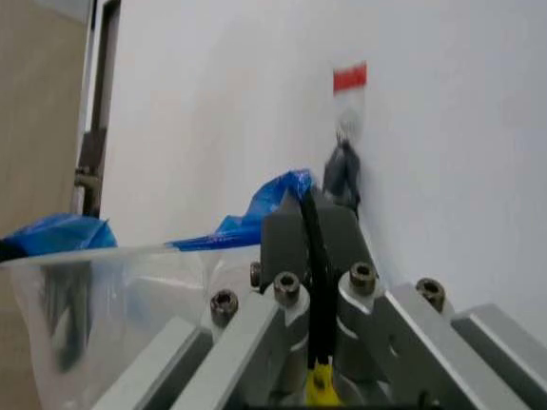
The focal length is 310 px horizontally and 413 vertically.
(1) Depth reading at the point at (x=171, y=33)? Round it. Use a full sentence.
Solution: Along the camera's viewing axis, the point at (x=171, y=33) is 29 in out.
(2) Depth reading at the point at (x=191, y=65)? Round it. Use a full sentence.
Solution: The z-distance from the camera to the point at (x=191, y=65) is 27 in.
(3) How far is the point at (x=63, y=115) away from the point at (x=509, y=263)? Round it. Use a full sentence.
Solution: A string stretched from the point at (x=63, y=115) to the point at (x=509, y=263) would measure 91 in.
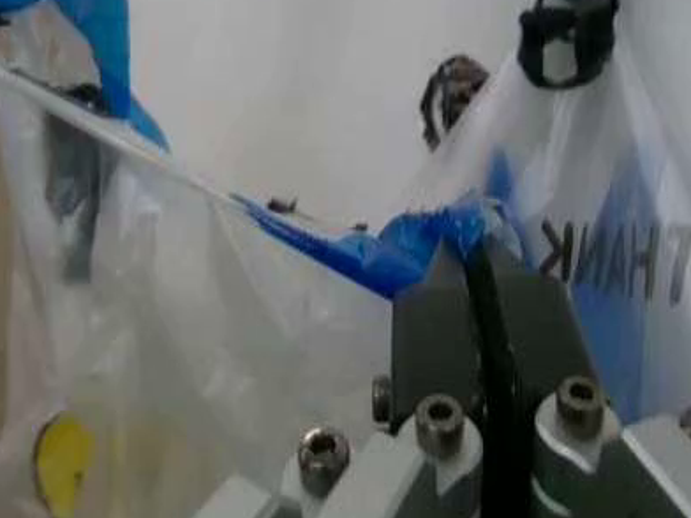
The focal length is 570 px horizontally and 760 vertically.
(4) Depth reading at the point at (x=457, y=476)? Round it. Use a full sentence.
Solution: Along the camera's viewing axis, the point at (x=457, y=476) is 3 in out.
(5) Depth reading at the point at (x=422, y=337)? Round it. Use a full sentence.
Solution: The z-distance from the camera to the point at (x=422, y=337) is 4 in.
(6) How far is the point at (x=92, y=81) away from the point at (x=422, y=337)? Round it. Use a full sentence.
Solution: A string stretched from the point at (x=92, y=81) to the point at (x=422, y=337) would measure 11 in.
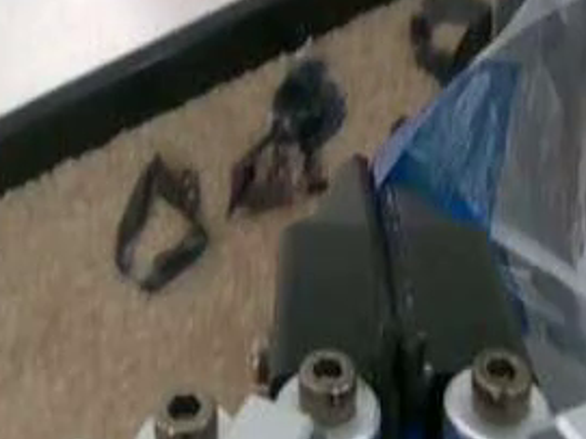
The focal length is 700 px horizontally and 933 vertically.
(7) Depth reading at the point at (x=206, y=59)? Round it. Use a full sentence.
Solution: Along the camera's viewing axis, the point at (x=206, y=59) is 19 in out.
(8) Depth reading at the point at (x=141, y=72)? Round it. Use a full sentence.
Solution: The z-distance from the camera to the point at (x=141, y=72) is 18 in.
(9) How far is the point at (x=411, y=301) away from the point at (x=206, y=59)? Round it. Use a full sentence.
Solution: A string stretched from the point at (x=411, y=301) to the point at (x=206, y=59) would measure 15 in.
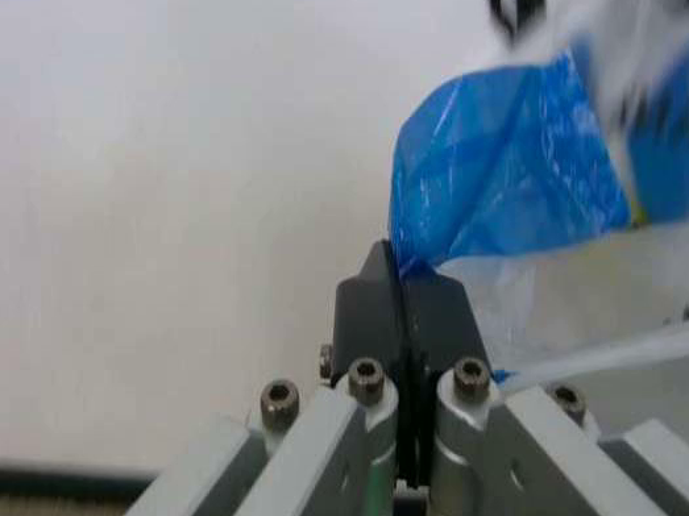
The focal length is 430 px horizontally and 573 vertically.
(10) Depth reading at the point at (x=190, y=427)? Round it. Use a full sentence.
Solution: Along the camera's viewing axis, the point at (x=190, y=427) is 22 in out.
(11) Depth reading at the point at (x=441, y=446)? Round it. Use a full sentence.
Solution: The z-distance from the camera to the point at (x=441, y=446) is 3 in.
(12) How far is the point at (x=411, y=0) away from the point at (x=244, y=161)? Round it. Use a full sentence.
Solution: A string stretched from the point at (x=411, y=0) to the point at (x=244, y=161) would measure 8 in.
